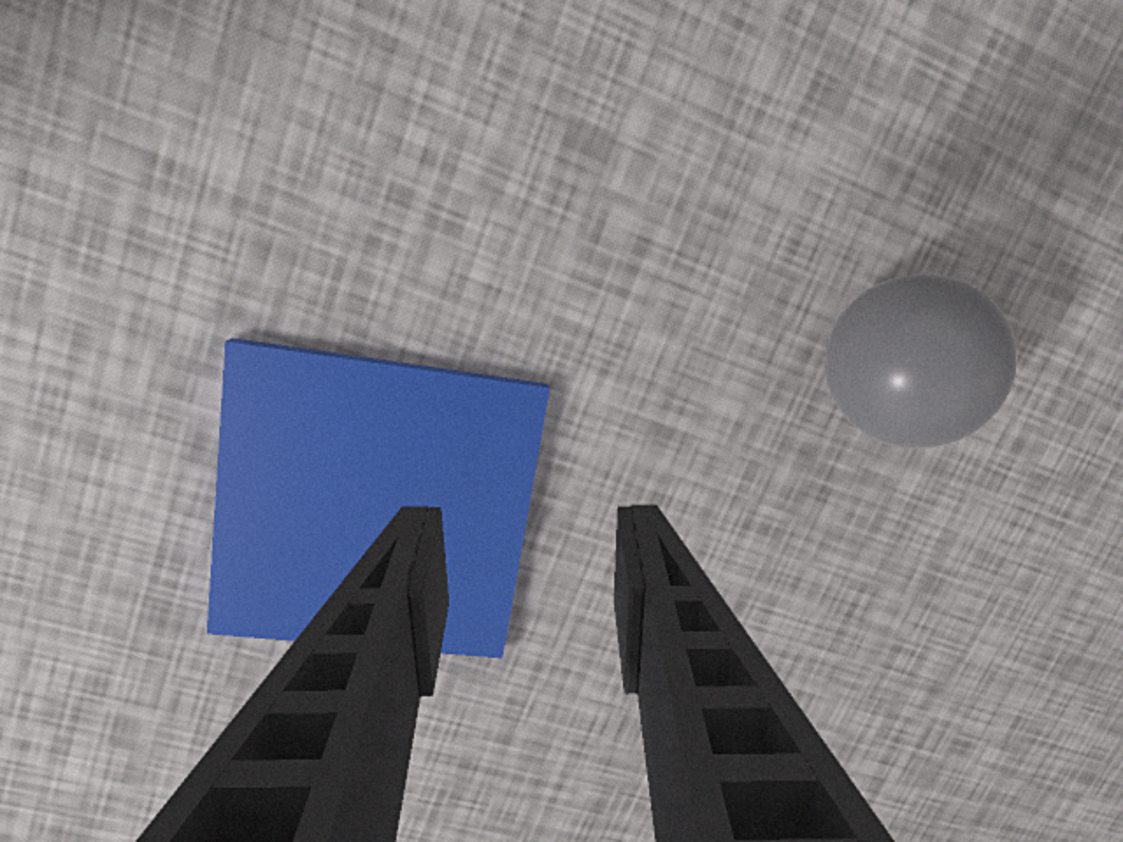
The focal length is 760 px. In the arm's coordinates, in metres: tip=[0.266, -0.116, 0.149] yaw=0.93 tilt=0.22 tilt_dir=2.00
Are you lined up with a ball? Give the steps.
Ball: at (920, 360)
Going straight down, the gripper lands at: (498, 385)
Offset right in the image ~ 0.093 m
Offset up in the image ~ 0.011 m
Image right, in the arm's axes = (cos(yaw), sin(yaw)) = (cos(0.93), sin(0.93)) = (0.598, 0.802)
Image up, in the arm's axes = (-sin(yaw), cos(yaw)) = (-0.802, 0.598)
Move = offset right * image right + offset up * image up = 0.093 * (0.598, 0.802) + 0.011 * (-0.802, 0.598) = (0.047, 0.081) m
New position = tip + move = (0.266, -0.116) + (0.047, 0.081) = (0.313, -0.035) m
Length of the move = sqrt(0.047**2 + 0.081**2) = 0.094 m
Lined up (within 0.02 m)? 0.094 >= 0.02, so no
